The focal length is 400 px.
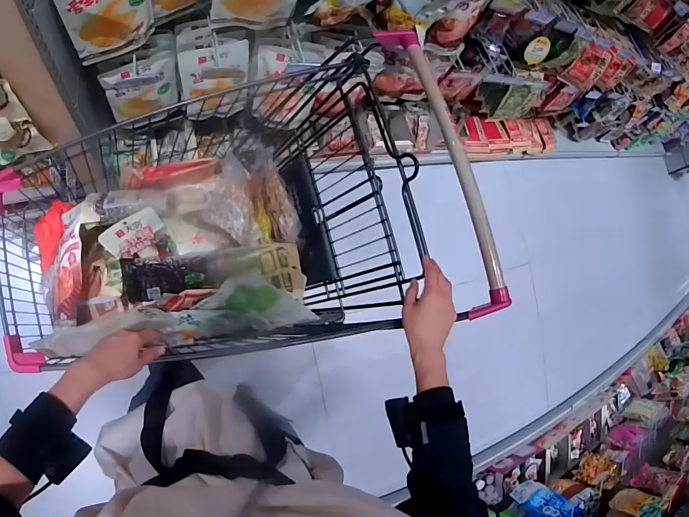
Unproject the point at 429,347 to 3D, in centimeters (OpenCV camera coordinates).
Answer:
(11.4, 11.5, 51.3)

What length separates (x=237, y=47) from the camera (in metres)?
0.783

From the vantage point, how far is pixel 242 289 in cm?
72.3

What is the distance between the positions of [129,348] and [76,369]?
79mm

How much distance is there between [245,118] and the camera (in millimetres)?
1261

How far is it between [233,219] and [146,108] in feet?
1.242

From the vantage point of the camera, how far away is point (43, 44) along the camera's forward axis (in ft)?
1.354

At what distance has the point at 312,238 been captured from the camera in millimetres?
797

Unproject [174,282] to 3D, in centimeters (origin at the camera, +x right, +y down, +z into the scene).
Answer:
(-31.8, 4.6, 71.0)

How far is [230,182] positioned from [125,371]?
1.651 ft

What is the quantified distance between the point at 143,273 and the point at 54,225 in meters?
0.238

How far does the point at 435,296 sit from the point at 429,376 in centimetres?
10.6

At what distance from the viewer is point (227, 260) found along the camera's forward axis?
0.718 metres

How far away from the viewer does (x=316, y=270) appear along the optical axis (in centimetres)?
81.7

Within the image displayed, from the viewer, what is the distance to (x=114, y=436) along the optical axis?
1.412ft

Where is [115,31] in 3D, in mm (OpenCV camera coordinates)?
(-394, -419, 556)

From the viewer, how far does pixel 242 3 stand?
65.3 cm

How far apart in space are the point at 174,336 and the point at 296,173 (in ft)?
1.370
